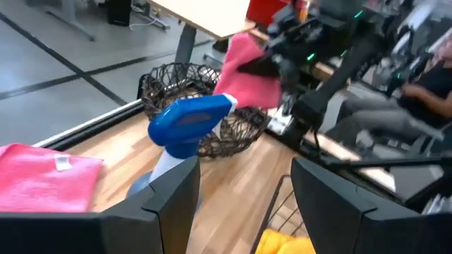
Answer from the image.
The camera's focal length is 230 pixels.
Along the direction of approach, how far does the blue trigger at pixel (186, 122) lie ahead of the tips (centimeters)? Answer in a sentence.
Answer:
The approach-axis offset between the TCP and the blue trigger at pixel (186, 122) is 10 cm.
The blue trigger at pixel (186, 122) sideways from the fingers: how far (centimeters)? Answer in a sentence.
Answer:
The left-right offset of the blue trigger at pixel (186, 122) with respect to the end effector is 5 cm left.
